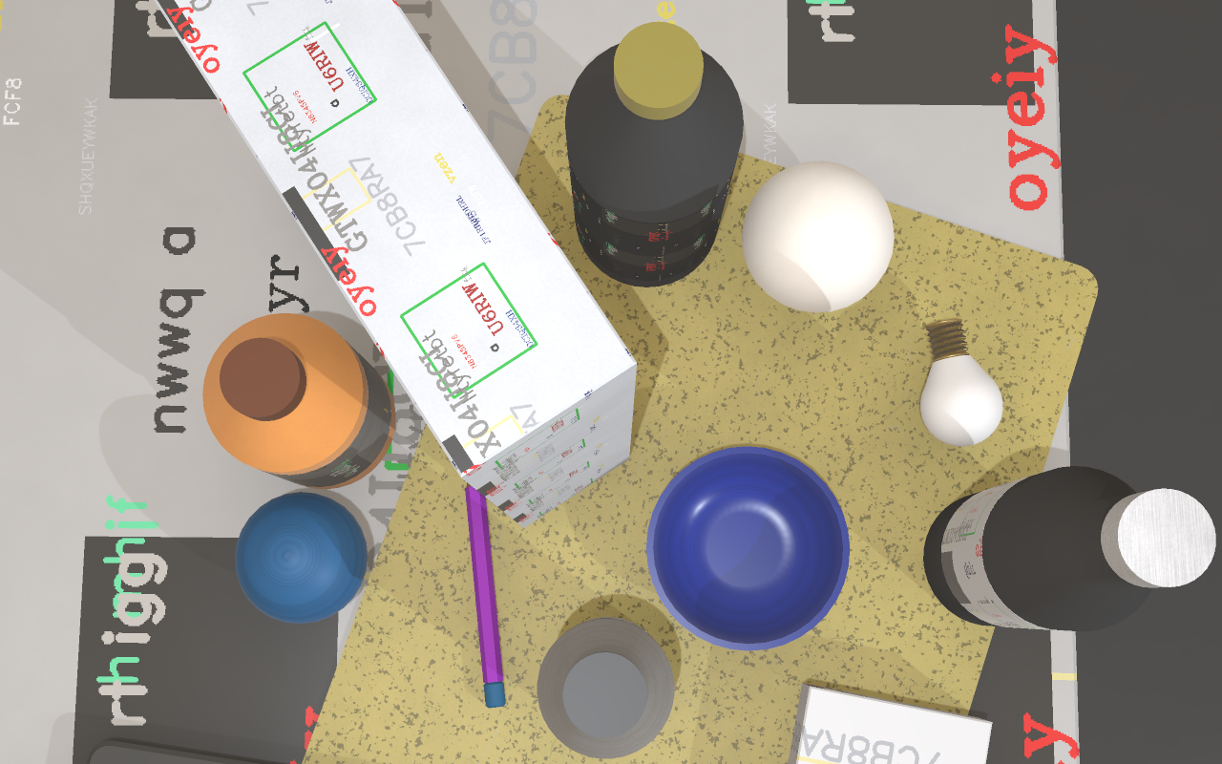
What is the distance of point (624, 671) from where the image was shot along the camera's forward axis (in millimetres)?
562

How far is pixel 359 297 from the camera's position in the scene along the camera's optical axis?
43.2 cm

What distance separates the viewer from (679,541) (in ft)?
2.309

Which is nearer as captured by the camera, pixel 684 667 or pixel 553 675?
pixel 553 675

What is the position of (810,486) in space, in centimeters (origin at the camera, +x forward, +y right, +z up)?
(69.4, 8.8, -4.6)

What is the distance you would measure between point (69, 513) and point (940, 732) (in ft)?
1.310

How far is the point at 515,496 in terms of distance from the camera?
558 millimetres

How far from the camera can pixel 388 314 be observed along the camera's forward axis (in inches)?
16.98

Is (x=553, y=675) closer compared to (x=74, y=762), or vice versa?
(x=553, y=675)

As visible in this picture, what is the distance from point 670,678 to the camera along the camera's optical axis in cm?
60.3

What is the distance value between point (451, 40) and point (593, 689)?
0.335 m

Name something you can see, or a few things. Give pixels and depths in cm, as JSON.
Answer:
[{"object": "pencil", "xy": [485, 598], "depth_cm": 70.0}]

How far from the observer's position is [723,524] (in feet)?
2.324

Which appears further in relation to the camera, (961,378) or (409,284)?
(961,378)

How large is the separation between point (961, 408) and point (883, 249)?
0.253 feet

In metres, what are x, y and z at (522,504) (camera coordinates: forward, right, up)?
(0.605, -0.034, -0.047)

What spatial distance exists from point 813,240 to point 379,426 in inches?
7.94

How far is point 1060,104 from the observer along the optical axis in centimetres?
156.5
